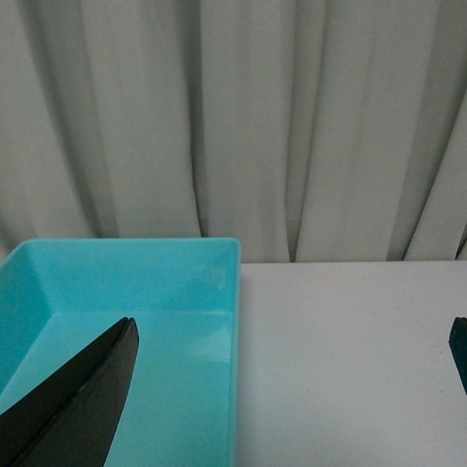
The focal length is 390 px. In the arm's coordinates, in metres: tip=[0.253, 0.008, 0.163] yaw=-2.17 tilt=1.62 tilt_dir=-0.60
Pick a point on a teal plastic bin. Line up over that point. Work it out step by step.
Teal plastic bin: pixel (222, 249)
Where the gripper would land: below the image
Gap right in the image ~ -0.039 m
Gap up in the image ~ 0.298 m
Image right, in the arm's axes = (cos(yaw), sin(yaw)) = (cos(-2.17), sin(-2.17)) = (-0.564, -0.826)
Image up, in the arm's axes = (-sin(yaw), cos(yaw)) = (0.826, -0.564)
Move = gap right * image right + gap up * image up = -0.039 * (-0.564, -0.826) + 0.298 * (0.826, -0.564) = (0.268, -0.136) m
Target = tip + move = (0.253, 0.008) + (0.268, -0.136) = (0.521, -0.128) m
Length of the move = sqrt(0.268**2 + (-0.136)**2) = 0.301 m
Lined up already (within 0.02 m)? 0.301 >= 0.02, so no
